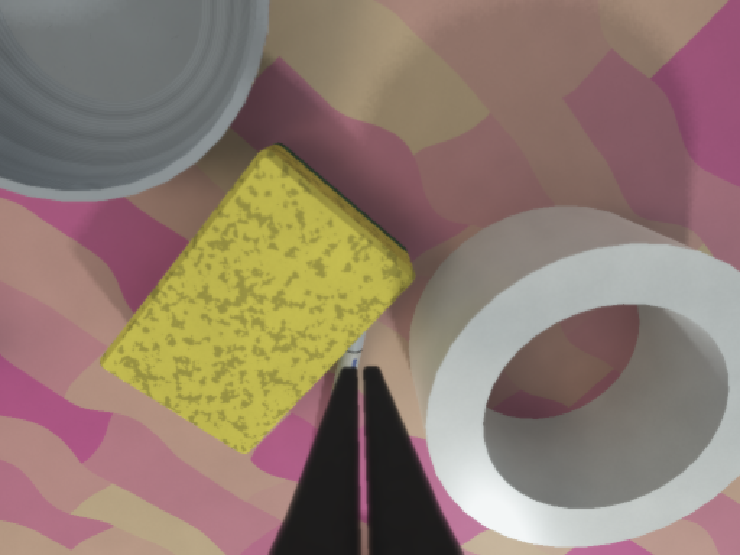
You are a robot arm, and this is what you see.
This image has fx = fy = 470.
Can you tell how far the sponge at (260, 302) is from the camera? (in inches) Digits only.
6
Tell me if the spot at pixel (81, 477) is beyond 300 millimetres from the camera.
No
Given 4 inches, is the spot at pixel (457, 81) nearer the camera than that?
No
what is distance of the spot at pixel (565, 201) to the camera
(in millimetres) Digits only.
170
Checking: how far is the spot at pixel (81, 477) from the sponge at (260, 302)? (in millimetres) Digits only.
135
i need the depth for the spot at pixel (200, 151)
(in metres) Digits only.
0.12
